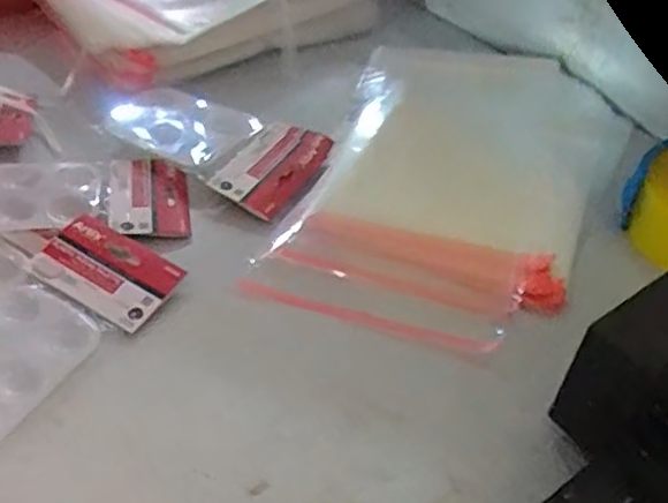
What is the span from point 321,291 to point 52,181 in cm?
24.6

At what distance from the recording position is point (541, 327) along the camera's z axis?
497mm

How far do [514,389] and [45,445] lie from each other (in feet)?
0.980

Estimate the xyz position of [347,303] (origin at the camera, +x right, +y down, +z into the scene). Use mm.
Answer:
(10, 39, 514)

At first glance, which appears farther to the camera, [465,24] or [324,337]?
[465,24]

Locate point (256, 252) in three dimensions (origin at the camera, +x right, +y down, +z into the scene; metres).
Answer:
(-0.061, 0.000, 0.545)

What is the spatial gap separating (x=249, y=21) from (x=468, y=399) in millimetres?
471

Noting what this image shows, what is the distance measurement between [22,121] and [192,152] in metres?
0.161

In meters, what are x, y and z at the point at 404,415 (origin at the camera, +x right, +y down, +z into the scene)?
(0.046, 0.106, 0.445)

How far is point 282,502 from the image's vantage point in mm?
400

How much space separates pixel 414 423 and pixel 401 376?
35 millimetres

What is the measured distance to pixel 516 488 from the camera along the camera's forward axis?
418mm

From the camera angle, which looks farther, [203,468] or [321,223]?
[321,223]

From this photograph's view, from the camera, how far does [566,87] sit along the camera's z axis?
2.355 ft

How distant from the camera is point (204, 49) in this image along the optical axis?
0.701m

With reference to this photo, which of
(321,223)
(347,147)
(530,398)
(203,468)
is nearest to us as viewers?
(203,468)

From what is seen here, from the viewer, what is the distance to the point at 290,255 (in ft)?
1.805

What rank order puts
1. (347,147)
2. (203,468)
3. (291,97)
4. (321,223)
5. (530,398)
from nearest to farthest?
(203,468), (530,398), (321,223), (347,147), (291,97)

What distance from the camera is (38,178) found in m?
0.575

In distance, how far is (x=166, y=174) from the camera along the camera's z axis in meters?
0.596

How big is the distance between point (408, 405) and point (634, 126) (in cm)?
40.8

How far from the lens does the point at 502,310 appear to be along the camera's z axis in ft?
1.675

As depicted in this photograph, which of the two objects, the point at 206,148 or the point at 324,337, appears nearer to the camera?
the point at 324,337
